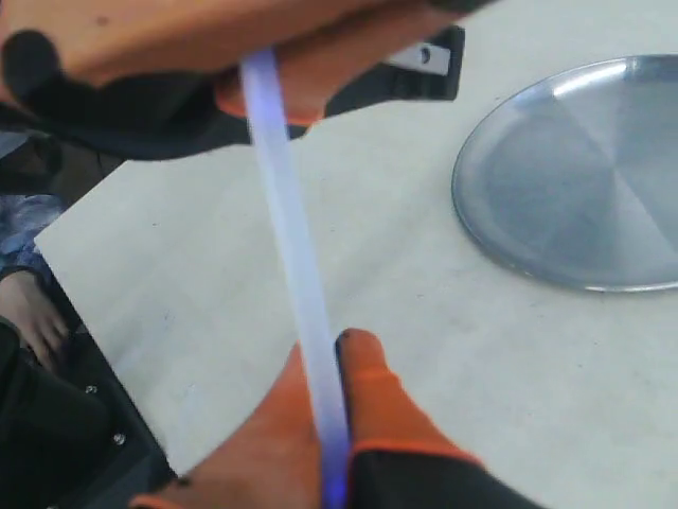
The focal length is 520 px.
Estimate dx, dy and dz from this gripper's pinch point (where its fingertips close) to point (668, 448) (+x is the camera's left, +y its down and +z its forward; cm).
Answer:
(-18.3, 8.7, 17.0)

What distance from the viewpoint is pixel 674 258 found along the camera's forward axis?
356mm

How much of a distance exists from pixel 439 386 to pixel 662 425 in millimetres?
133

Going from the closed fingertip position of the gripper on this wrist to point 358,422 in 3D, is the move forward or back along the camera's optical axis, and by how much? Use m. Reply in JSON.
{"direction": "back", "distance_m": 0.040}

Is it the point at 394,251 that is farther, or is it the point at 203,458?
the point at 394,251

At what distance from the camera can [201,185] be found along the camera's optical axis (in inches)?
27.31

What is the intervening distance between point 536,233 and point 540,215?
0.019m

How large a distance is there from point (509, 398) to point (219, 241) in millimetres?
364

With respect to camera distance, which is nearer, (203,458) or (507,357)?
(507,357)

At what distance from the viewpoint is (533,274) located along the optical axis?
38.9cm

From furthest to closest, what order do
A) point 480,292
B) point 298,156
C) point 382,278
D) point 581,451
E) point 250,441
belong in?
point 298,156
point 382,278
point 480,292
point 581,451
point 250,441

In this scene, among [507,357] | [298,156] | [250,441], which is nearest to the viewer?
[250,441]

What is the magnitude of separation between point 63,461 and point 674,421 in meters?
0.421

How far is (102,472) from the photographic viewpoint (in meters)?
0.420

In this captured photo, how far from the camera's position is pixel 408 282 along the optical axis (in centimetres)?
44.1

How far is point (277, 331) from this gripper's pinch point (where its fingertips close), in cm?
35.7

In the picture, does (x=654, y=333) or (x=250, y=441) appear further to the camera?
(x=654, y=333)

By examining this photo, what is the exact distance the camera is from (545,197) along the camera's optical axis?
435 millimetres

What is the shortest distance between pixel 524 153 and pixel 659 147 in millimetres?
103

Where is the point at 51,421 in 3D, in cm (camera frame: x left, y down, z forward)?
(21.5, 14.1, 39.6)

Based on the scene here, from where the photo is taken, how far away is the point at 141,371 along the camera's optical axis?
1.672 feet

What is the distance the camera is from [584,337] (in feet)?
1.148

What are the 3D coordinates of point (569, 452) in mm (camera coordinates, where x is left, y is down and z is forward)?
(-136, 129, 310)

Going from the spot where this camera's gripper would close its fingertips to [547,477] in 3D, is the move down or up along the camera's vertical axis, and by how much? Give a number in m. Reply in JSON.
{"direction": "down", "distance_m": 0.110}

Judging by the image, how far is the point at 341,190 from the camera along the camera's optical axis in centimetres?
56.1

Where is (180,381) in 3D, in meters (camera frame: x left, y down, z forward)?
(0.143, 0.135, 0.479)

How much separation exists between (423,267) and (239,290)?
7.53 inches
